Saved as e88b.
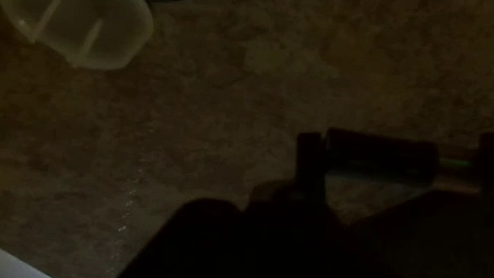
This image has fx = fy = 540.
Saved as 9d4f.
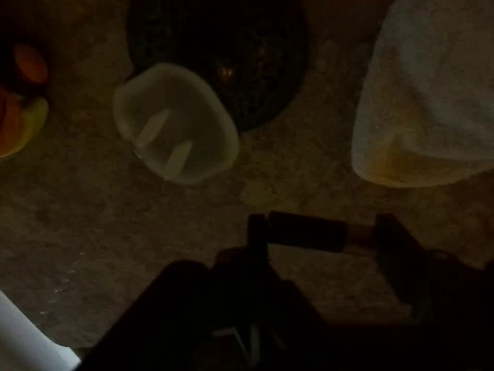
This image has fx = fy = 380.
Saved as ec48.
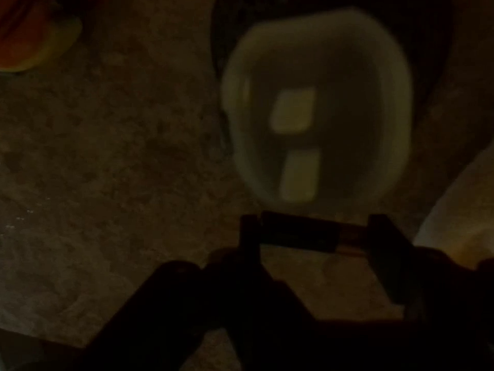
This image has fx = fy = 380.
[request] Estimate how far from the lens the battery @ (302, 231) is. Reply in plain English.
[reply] The camera sees the battery @ (302, 231) at a depth of 15.8 centimetres.
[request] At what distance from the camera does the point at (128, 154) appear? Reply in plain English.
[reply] The point at (128, 154) has a depth from the camera of 19.7 centimetres.
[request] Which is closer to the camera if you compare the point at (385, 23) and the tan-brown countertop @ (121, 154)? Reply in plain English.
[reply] Depth-wise, of the point at (385, 23) and the tan-brown countertop @ (121, 154), the nearer is the point at (385, 23).
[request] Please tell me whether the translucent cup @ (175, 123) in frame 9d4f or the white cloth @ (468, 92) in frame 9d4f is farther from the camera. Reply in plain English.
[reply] Of the translucent cup @ (175, 123) in frame 9d4f and the white cloth @ (468, 92) in frame 9d4f, the one sitting further away is the white cloth.
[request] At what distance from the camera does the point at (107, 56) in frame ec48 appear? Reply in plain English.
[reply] Along the camera's viewing axis, the point at (107, 56) in frame ec48 is 17.3 centimetres out.
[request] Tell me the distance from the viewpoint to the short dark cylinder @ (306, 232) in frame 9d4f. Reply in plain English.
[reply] Measured from the camera, the short dark cylinder @ (306, 232) in frame 9d4f is 16.3 centimetres away.
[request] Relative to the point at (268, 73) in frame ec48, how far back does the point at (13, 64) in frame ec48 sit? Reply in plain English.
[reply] Relative to the camera, the point at (13, 64) in frame ec48 is deeper than the point at (268, 73) in frame ec48 by 7.3 centimetres.
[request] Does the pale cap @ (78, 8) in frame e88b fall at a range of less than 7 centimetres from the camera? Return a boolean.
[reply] false
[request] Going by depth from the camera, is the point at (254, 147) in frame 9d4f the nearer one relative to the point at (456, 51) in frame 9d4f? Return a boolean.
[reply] false
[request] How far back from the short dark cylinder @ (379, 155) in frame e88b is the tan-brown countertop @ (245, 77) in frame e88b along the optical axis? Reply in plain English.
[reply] The range offset of the tan-brown countertop @ (245, 77) in frame e88b beyond the short dark cylinder @ (379, 155) in frame e88b is 12.7 centimetres.
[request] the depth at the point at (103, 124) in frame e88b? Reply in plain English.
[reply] Looking through the camera, the point at (103, 124) in frame e88b is about 31.5 centimetres away.
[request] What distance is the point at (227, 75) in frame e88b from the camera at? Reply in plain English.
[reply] Measured from the camera, the point at (227, 75) in frame e88b is 28.7 centimetres away.
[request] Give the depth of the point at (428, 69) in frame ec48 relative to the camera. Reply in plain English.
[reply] Relative to the camera, the point at (428, 69) in frame ec48 sits at a depth of 14.6 centimetres.
